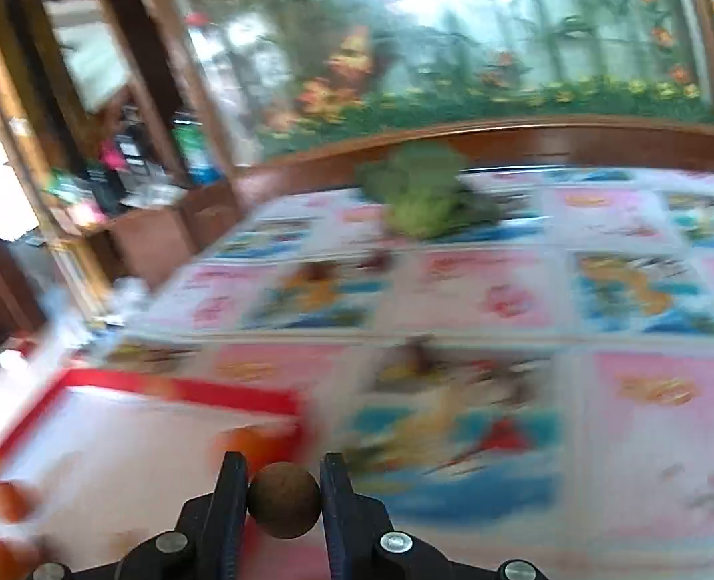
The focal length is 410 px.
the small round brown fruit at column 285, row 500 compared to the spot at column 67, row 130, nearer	the small round brown fruit at column 285, row 500
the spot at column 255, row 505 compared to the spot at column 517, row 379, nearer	the spot at column 255, row 505
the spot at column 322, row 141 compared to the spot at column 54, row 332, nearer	the spot at column 322, row 141
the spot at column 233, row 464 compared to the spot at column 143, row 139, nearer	the spot at column 233, row 464
